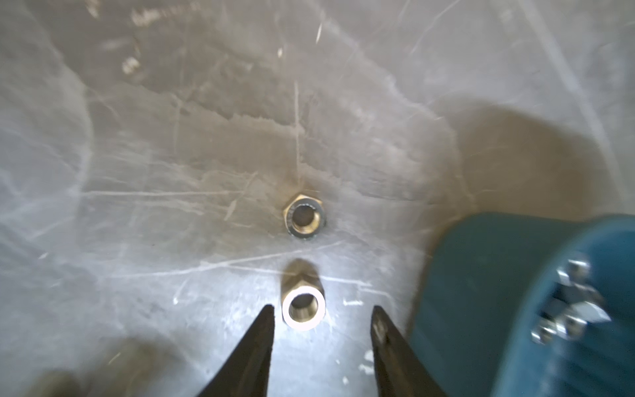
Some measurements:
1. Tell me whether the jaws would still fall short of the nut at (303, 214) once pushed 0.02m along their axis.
yes
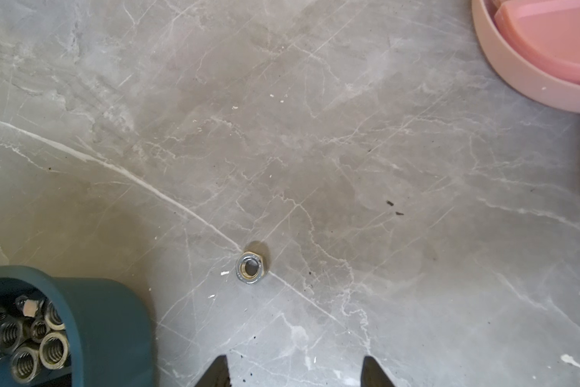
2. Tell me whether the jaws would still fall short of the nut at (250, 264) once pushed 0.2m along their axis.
no
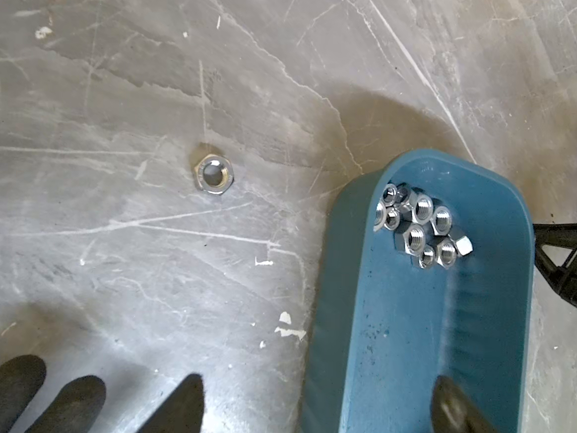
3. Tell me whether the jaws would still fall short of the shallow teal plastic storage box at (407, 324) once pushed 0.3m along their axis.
no
